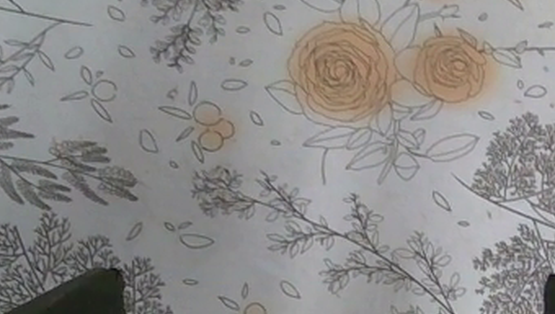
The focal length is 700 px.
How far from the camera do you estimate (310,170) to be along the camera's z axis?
0.818 feet

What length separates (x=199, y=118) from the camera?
0.253 meters

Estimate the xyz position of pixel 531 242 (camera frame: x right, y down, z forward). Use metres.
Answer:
(0.092, 0.031, 0.244)

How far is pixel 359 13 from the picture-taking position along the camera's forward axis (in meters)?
0.264

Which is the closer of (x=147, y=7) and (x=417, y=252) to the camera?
(x=417, y=252)

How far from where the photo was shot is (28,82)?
255mm

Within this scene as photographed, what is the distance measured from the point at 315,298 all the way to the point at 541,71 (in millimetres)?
121

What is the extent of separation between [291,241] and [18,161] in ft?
0.317

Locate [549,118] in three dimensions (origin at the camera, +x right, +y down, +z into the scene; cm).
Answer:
(10.2, -1.4, 25.6)

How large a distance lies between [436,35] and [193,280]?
126 millimetres

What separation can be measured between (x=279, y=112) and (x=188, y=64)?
0.037 m

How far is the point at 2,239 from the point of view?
0.242m

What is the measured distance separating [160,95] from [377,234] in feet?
0.298

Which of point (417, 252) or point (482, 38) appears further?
point (482, 38)

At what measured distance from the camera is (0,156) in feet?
0.815

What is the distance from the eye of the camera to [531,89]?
0.259 meters

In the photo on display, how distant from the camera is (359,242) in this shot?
0.243 m

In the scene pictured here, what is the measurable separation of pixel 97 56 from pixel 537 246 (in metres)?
0.171

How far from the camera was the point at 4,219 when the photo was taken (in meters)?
0.243

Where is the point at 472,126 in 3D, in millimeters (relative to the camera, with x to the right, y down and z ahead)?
(72, -11, 254)
